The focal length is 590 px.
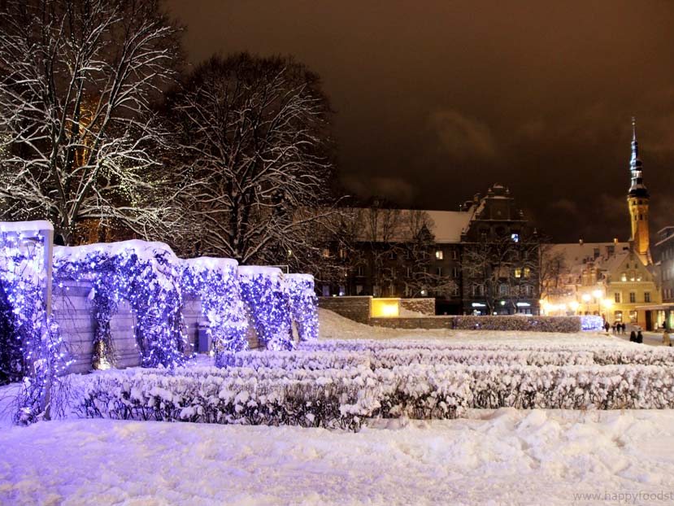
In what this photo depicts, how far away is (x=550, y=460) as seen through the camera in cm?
827

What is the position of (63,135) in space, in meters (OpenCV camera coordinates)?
(-9.43, -4.06, 20.50)

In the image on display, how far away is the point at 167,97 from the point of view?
95.9ft

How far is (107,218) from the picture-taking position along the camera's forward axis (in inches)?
927

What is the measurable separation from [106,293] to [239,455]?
9.43m

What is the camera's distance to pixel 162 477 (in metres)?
7.51

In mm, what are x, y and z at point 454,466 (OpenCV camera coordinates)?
(1642, 2970, 8169)

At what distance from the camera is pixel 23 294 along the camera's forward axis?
10.9 m

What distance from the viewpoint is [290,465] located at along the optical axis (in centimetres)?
818

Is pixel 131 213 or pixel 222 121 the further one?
pixel 222 121

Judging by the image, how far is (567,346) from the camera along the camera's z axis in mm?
23412

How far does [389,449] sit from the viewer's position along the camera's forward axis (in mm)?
8847

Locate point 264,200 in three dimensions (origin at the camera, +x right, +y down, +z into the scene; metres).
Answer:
(-3.90, -2.83, 31.85)

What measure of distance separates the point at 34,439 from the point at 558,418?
364 inches

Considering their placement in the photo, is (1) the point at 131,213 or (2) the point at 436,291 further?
(2) the point at 436,291

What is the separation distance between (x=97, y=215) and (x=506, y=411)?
16.7 meters

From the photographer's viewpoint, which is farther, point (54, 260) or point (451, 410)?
point (54, 260)

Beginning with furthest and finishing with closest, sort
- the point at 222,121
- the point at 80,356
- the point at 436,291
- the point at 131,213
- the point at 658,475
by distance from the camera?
the point at 436,291
the point at 222,121
the point at 131,213
the point at 80,356
the point at 658,475

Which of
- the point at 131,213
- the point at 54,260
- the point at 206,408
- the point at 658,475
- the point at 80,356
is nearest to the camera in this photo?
the point at 658,475

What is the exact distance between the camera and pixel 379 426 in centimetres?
1073

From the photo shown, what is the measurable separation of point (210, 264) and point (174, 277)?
3.92 m

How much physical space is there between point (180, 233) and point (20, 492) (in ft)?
58.2

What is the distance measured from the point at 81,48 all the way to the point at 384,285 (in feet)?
166
